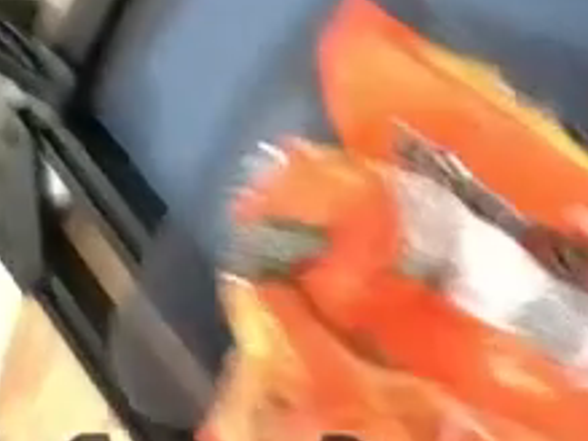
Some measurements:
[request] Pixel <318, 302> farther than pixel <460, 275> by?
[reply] 25 millimeters
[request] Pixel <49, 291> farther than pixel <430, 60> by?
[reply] 214 millimeters
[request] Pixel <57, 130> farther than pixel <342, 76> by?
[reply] 190 millimeters
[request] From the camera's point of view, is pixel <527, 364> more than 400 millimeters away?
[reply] no
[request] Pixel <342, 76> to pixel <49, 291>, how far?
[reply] 243 millimeters
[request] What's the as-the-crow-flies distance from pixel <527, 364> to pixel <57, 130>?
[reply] 240 millimeters
